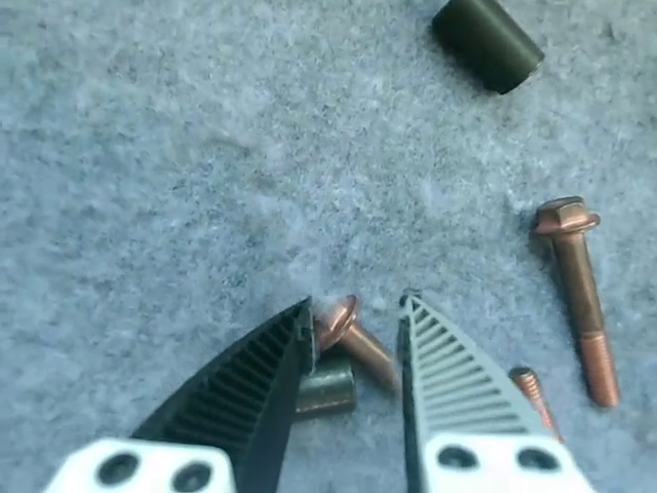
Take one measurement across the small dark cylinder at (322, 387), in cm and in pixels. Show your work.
Actual size ≈ 1.5 cm
Opposite edges: (318, 361), (328, 414)
Size in pixels = √((328 - 318)² + (414 - 361)²) = 54 px
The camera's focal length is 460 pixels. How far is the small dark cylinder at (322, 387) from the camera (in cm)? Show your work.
Depth = focal length · actual size / size in pixels = 460 · 1.5 / 54 = 12.8 cm
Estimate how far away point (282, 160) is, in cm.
14.4
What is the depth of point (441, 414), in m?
0.078
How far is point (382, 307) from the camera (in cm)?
15.0
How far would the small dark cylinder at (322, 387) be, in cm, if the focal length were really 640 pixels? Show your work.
Depth = focal length · actual size / size in pixels = 640 · 1.5 / 54 = 17.8 cm
